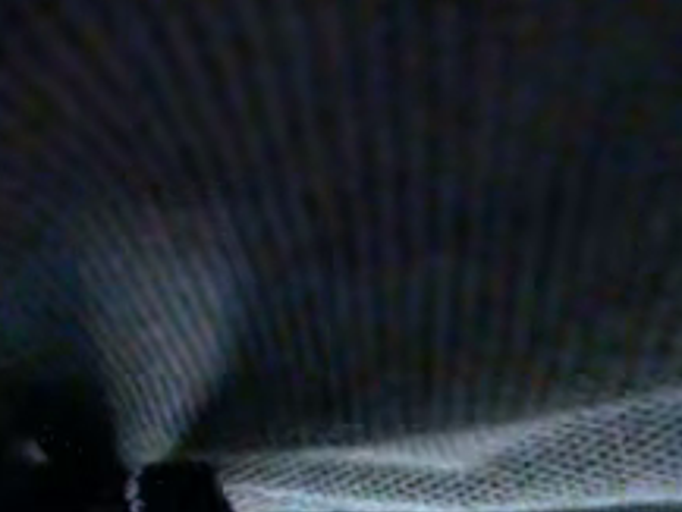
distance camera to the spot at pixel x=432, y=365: 4 inches
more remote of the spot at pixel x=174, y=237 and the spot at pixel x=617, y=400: the spot at pixel x=617, y=400
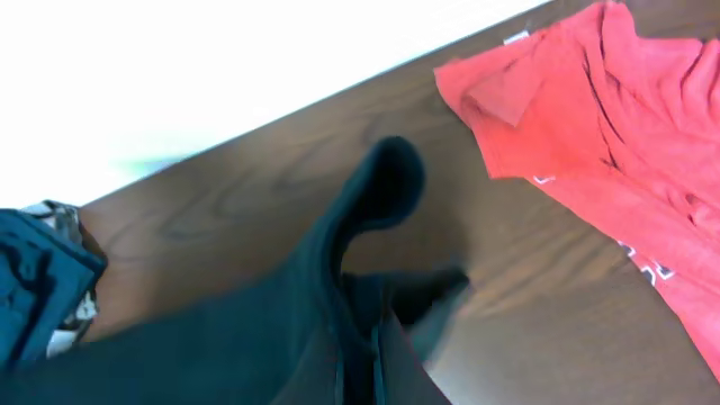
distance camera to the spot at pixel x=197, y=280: 20 inches
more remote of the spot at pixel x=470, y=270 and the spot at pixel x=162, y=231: the spot at pixel x=162, y=231
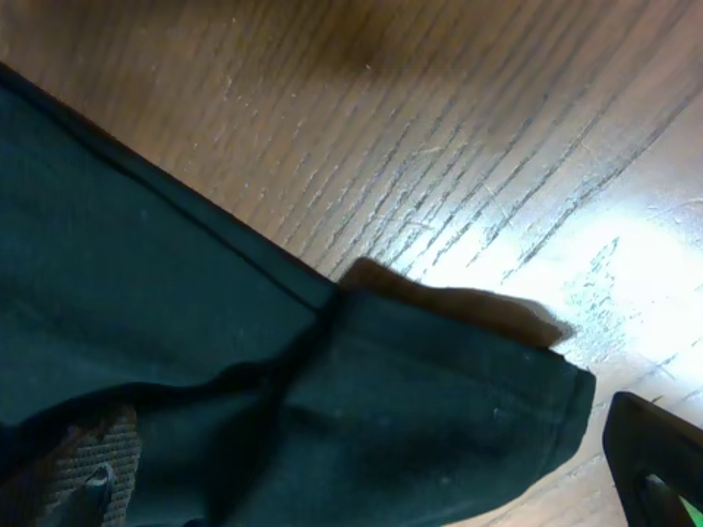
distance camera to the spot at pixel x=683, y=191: 6 inches
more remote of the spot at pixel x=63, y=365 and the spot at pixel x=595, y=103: the spot at pixel x=63, y=365
